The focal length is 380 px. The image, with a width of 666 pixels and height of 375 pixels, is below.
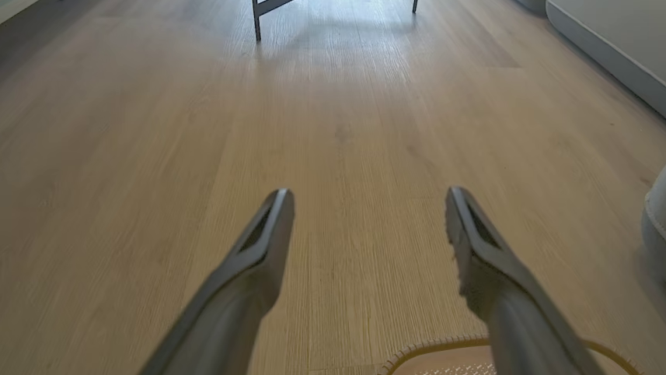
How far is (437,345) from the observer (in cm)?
40.1

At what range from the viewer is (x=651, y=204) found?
572mm

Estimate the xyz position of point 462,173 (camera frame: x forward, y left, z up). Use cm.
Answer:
(82.5, -28.6, 3.1)

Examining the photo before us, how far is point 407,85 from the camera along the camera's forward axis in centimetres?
109.5

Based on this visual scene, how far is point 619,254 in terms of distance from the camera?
665mm

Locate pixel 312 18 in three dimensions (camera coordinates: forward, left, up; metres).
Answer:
(1.442, 0.085, 0.656)

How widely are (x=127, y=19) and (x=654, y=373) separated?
67.87 inches

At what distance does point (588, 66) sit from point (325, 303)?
127.1 cm

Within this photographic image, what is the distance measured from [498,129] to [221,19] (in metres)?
1.062

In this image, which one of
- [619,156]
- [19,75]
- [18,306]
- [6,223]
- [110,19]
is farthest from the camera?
[110,19]

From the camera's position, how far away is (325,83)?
43.22 inches

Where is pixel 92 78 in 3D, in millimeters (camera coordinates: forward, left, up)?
(1088, 653, 298)

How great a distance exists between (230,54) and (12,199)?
677 mm

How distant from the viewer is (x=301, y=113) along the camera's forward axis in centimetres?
98.5

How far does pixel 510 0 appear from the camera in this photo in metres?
1.716

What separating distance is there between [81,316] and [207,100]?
1.909 feet

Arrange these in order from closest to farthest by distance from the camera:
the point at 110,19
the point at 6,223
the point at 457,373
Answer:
the point at 457,373, the point at 6,223, the point at 110,19

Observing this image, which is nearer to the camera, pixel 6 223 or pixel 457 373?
pixel 457 373

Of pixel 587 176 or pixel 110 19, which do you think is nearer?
pixel 587 176

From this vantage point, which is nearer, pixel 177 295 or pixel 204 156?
pixel 177 295

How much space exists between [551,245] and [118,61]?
1241 millimetres

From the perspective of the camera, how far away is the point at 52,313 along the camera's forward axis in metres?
0.618

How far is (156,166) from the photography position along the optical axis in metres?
0.845
